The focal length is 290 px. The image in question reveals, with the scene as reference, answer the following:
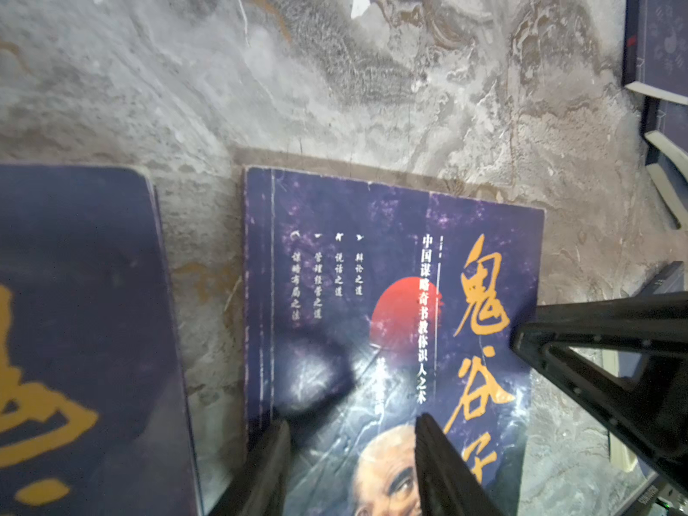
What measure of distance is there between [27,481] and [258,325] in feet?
0.18

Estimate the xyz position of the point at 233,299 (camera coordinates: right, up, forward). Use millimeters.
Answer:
(-37, -13, 99)

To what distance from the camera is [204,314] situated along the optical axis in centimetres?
9.5

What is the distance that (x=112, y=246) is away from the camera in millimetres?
66

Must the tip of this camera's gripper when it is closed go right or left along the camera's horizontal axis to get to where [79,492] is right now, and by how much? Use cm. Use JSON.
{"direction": "left", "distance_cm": 6.5}

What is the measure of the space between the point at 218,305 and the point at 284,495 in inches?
2.38

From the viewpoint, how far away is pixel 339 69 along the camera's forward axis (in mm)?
114

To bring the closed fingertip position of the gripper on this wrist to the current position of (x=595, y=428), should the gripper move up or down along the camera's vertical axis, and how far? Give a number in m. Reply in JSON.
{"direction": "down", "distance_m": 0.083}

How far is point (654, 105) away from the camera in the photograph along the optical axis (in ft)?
0.82

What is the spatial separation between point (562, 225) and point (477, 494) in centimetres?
19.9

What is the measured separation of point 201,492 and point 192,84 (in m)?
0.12

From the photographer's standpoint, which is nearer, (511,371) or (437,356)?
(437,356)

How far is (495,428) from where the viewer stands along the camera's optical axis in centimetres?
14.6

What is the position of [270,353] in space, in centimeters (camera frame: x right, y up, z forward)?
(-2.3, -2.9, 9.2)

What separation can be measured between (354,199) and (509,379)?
12.7cm

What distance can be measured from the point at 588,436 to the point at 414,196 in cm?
26.6

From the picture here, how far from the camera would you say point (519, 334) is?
0.15 metres

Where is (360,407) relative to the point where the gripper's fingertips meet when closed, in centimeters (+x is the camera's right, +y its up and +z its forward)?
(0.3, 0.0, 1.3)

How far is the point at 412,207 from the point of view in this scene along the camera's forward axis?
0.11m

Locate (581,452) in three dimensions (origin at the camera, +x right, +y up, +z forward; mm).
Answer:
(194, -149, 226)

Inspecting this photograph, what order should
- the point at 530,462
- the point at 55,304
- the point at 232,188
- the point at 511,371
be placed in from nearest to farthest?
the point at 55,304 < the point at 232,188 < the point at 511,371 < the point at 530,462

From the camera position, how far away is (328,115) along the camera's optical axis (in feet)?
0.37

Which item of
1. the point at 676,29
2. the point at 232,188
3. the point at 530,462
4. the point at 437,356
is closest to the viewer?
the point at 232,188

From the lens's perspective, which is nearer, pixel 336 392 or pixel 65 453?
pixel 65 453

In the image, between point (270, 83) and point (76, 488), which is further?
point (270, 83)

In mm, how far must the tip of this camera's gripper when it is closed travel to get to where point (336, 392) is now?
12

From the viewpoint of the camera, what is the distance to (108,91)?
8.2 cm
